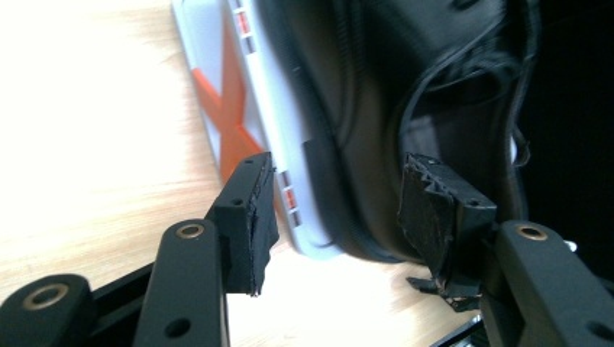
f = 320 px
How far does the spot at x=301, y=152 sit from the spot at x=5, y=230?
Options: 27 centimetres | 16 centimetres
27 centimetres
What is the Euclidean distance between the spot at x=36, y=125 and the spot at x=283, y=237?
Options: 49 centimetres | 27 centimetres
27 centimetres
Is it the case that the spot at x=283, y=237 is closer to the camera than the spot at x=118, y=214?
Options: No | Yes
No
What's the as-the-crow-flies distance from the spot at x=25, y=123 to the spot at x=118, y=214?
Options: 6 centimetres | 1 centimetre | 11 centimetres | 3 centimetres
11 centimetres
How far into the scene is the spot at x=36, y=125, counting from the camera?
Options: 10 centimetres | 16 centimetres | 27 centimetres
27 centimetres
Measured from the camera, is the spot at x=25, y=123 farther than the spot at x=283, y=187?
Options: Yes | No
Yes
